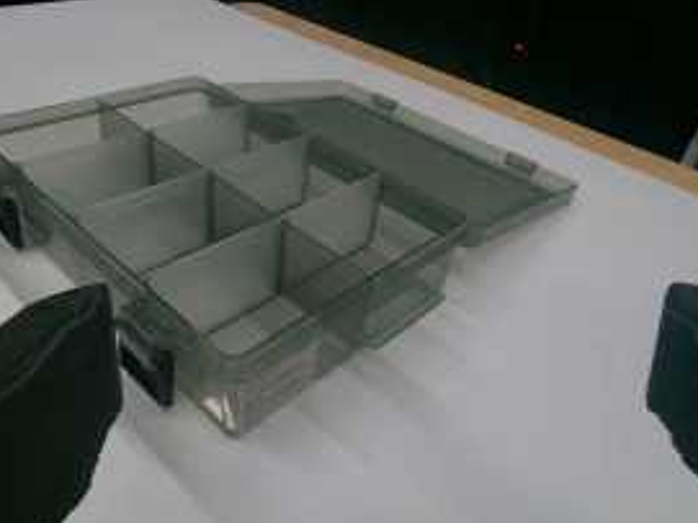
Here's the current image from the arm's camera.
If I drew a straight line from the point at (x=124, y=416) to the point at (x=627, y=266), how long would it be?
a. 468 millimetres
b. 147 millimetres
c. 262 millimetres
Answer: c.
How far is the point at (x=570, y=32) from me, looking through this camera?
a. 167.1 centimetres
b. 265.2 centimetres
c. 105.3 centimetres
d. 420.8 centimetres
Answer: a.
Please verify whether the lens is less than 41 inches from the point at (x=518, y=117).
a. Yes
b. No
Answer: a.
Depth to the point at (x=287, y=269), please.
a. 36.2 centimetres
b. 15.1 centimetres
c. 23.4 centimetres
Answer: c.
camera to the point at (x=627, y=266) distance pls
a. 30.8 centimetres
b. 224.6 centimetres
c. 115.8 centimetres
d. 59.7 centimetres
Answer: a.
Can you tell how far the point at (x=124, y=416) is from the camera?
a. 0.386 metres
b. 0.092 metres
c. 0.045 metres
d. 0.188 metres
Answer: d.
